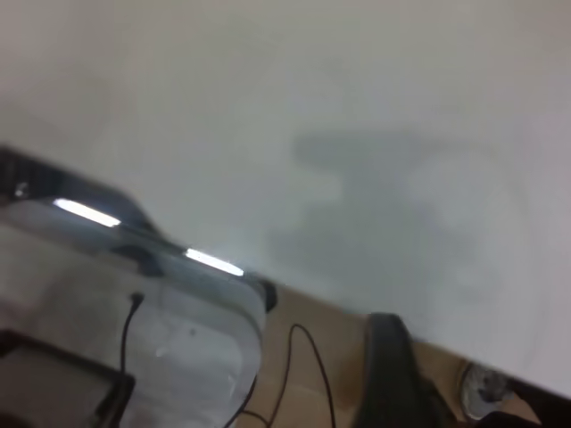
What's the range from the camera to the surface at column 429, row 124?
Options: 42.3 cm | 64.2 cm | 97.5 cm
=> 42.3 cm
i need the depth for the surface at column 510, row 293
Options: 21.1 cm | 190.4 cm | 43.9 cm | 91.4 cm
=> 43.9 cm
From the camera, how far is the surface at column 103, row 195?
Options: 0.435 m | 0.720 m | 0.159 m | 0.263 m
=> 0.435 m
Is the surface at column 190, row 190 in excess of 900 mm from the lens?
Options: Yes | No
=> No
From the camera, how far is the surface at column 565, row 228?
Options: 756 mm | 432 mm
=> 432 mm
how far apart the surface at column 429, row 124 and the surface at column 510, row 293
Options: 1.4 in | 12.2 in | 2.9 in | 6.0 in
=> 6.0 in
